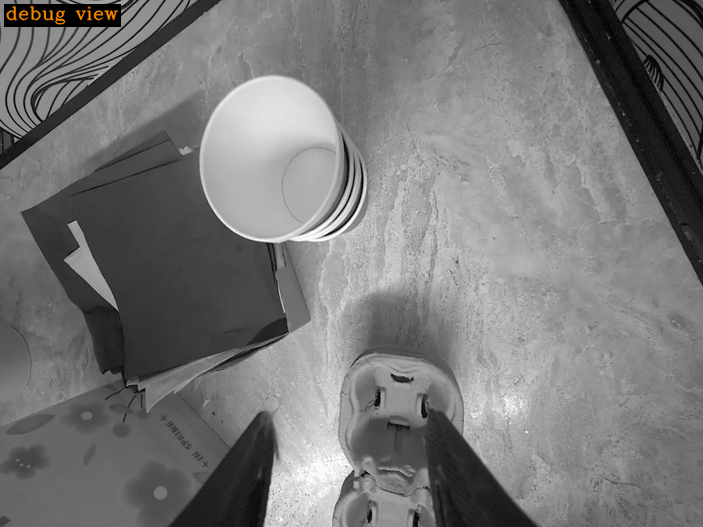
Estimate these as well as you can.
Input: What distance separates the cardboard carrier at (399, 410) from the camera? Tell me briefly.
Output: Close to 30.1 cm.
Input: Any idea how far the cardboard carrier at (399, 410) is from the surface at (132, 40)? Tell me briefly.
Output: Somewhere around 56.1 cm.
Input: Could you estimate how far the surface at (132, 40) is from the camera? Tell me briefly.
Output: The camera is 40.1 cm from the surface at (132, 40).
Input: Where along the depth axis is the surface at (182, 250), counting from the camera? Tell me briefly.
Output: The surface at (182, 250) sits about 32.4 cm away.
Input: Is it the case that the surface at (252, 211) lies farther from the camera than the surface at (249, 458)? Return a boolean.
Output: True
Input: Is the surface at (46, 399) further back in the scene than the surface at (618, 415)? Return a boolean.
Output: True
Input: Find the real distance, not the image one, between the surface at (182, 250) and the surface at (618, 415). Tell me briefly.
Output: The distance is about 46.4 cm.
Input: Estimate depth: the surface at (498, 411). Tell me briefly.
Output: That's 30.6 cm.
